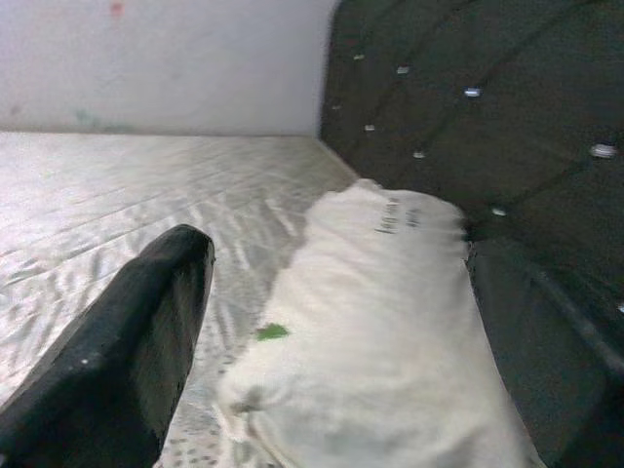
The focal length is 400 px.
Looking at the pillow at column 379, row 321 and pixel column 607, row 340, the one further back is the pillow at column 379, row 321.
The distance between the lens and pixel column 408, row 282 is 54.8 centimetres.
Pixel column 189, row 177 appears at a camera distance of 114.4 centimetres.
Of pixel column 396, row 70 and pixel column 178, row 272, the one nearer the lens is pixel column 178, row 272.
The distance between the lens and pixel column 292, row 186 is 117.5 centimetres.
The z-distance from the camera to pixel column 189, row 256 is 8.5 centimetres.
